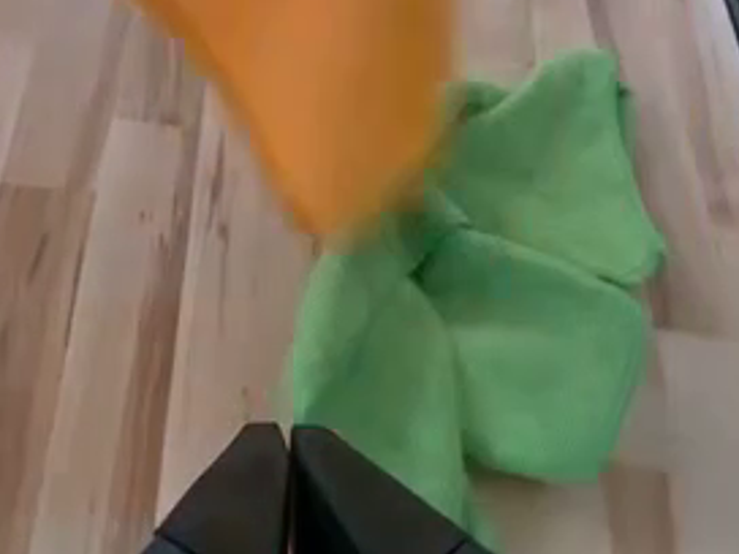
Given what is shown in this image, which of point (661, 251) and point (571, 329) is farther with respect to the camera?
point (661, 251)

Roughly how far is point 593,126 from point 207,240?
20.3cm

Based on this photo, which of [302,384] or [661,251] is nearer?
[302,384]

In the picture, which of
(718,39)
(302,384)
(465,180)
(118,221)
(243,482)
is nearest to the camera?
(243,482)

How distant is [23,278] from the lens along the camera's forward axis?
358mm

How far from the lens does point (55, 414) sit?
0.330 m

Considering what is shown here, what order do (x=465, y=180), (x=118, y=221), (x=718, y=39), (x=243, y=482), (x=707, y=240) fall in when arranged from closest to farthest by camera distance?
(x=243, y=482), (x=118, y=221), (x=465, y=180), (x=707, y=240), (x=718, y=39)

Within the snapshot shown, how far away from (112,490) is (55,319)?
7.8cm

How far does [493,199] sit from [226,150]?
0.129 metres

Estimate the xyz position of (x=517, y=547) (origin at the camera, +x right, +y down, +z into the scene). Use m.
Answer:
(0.057, 0.107, 0.357)

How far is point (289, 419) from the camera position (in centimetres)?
35.8

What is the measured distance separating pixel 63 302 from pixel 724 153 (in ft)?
1.205

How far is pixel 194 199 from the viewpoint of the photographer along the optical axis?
40.6cm

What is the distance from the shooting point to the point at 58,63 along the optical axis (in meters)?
0.428

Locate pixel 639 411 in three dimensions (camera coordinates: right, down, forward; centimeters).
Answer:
(11.6, 6.0, 41.1)

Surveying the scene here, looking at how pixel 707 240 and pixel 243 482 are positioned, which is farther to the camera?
pixel 707 240

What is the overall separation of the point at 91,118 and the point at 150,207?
6.0 cm

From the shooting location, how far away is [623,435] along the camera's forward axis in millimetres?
401

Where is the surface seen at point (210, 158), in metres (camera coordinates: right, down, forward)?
(-0.077, -0.057, 0.422)

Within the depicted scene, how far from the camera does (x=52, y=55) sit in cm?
42.9

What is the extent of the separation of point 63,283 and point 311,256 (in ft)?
0.371

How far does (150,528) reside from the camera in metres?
0.317

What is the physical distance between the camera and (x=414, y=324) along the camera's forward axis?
37.7cm
